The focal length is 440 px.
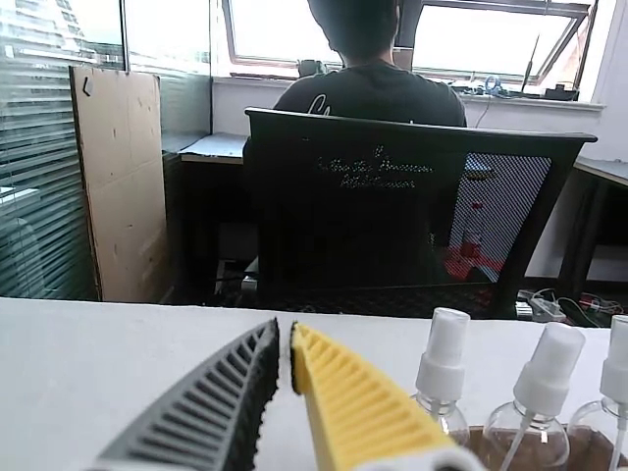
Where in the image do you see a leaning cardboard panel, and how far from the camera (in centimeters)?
(119, 178), 112.0 centimeters

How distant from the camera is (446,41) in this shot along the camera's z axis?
7.228 feet

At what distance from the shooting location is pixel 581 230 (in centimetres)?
210.8

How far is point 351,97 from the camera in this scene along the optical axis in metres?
0.890

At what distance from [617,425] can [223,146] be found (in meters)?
1.674

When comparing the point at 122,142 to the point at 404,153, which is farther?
the point at 122,142

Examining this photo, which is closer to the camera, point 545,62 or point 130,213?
point 130,213

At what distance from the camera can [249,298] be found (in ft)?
2.593

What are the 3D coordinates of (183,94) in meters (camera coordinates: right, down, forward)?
(-0.487, -0.530, 1.650)

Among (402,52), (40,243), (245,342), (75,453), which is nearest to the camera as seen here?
(245,342)

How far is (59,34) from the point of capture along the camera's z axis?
895 mm

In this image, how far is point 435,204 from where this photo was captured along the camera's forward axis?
0.681 m

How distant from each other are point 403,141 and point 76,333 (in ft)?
1.511

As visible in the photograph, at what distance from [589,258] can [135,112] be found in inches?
80.70

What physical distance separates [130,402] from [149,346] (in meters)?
0.080

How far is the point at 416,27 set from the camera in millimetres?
2142

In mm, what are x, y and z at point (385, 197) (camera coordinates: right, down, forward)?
(108, -60, 671)

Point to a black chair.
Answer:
(413,196)

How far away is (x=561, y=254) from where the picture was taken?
2284 mm
